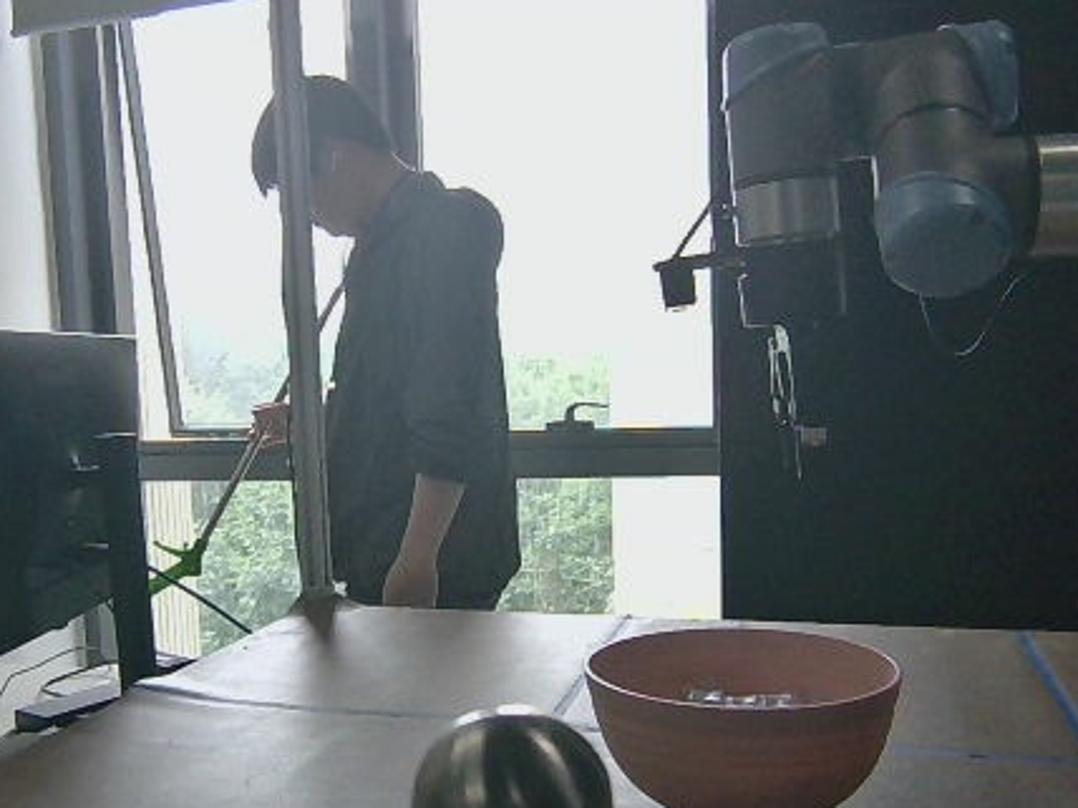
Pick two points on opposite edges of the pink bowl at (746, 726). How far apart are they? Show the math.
Real size ≈ 16.7 cm
Edges: (603, 731), (887, 731)
Apparent size = 887 − 603 = 284 px
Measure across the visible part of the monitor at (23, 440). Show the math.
Real size ≈ 31.6 cm
Edges: (20, 332), (30, 639)
Apparent size = √((30 − 20)² + (639 − 332)²) = 307 px
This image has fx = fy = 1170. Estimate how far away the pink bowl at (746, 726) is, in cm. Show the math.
Depth = focal length × real size / apparent size = 1170 × 16.7 / 284 = 68.8 cm
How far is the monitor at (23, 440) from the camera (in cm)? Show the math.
Depth = focal length × real size / apparent size = 1170 × 31.6 / 307 = 120.4 cm
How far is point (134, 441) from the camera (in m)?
1.281
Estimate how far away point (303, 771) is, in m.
0.878
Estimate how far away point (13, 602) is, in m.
1.181
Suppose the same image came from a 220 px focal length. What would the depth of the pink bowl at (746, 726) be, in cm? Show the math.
Depth = focal length × real size / apparent size = 220 × 16.7 / 284 = 12.9 cm
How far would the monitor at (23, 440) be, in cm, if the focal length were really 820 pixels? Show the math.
Depth = focal length × real size / apparent size = 820 × 31.6 / 307 = 84.4 cm
